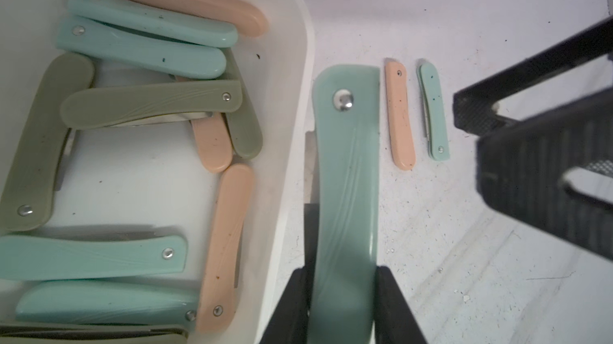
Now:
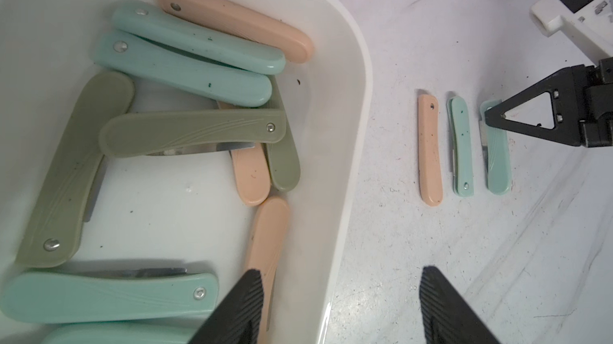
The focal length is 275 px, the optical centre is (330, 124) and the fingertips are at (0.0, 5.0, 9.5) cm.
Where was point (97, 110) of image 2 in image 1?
[61, 90]
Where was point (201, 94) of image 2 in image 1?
[158, 70]
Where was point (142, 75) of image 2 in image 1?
[100, 55]
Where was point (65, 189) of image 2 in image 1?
[33, 160]
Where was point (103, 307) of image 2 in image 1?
[77, 266]
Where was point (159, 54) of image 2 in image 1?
[115, 35]
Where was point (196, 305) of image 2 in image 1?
[164, 264]
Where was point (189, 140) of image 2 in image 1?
[146, 110]
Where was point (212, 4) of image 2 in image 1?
out of view
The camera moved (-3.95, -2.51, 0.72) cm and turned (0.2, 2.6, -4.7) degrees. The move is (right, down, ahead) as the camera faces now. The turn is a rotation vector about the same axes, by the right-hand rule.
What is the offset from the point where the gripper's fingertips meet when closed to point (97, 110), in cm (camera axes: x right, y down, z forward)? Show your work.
In image 1: (61, 90)
Lens distortion: small
With the camera's turn undone = (61, 90) rotated by (-0.2, -2.6, 4.7) degrees = (40, 66)
Disparity in x = 40 - 97 = -57 px
Pixels from centre = 40 - 330 = -290 px
Depth = (focal length * move right - pixels from centre * move ahead) / disparity = (275 * (-3.95) - (-290) * 0.72) / (-57) = (-1086.25 - (-208.8)) / (-57) = -877.45 / (-57) = 15.4 cm
Right of the camera = (x - centre x) * depth / focal length = (97 - 330) * 15.4 / 275 = -13.0 cm
Down from the camera = (y - centre y) * depth / focal length = (110 - 124) * 15.4 / 275 = -0.8 cm
From the fingertips = (right, down, depth) - fingertips = (-13.0, -0.8, 15.4) - (0.0, 5.0, 9.5) = (-13.0, -5.8, 5.9) cm
Between the fingers? no
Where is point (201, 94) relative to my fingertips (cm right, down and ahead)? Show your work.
In image 1: (158, 70)
Lens distortion: small
With the camera's turn undone = (158, 70) rotated by (-0.2, -2.6, 4.7) degrees = (145, 55)
Disparity in x = 145 - 201 = -56 px
Pixels from centre = 145 - 330 = -185 px
Depth = (focal length * move right - pixels from centre * move ahead) / disparity = (275 * (-3.95) - (-185) * 0.72) / (-56) = (-1086.25 - (-133.2)) / (-56) = -953.05 / (-56) = 17.0 cm
Right of the camera ≈ -8.1 cm
Down from the camera ≈ -1.7 cm
From the fingertips = (right, down, depth) - fingertips = (-8.1, -1.7, 17.0) - (0.0, 5.0, 9.5) = (-8.1, -6.7, 7.5) cm
Between the fingers? no
